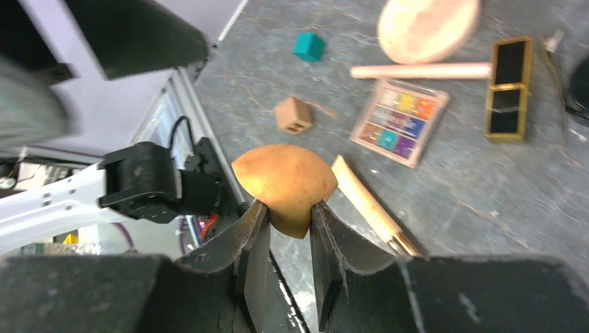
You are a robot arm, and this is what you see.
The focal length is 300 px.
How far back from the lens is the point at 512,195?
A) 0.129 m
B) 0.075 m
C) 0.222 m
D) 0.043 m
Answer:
C)
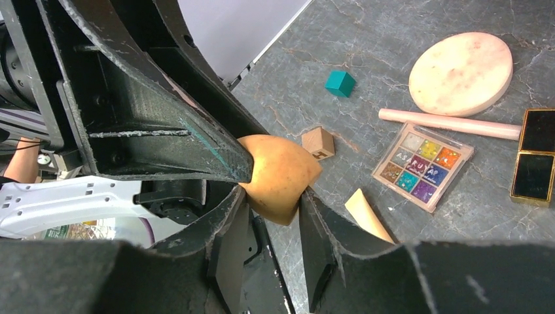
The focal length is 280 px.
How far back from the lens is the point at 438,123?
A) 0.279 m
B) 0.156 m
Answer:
A)
